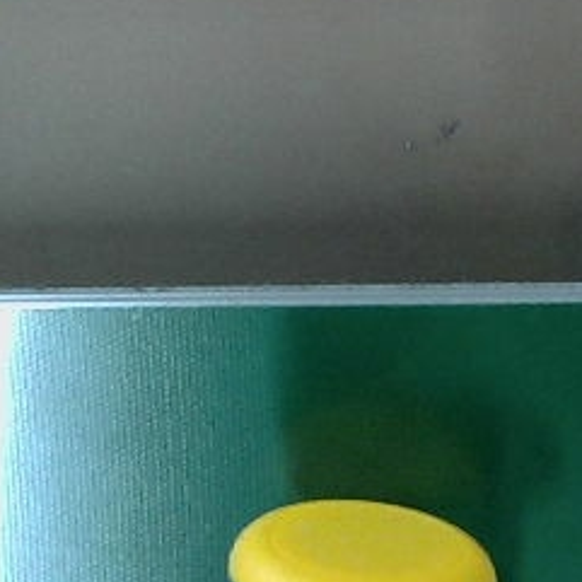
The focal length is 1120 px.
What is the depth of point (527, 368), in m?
0.183
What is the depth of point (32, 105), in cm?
26.1
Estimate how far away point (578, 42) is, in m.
0.250
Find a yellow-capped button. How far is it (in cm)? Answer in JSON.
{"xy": [353, 573], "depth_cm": 16.6}
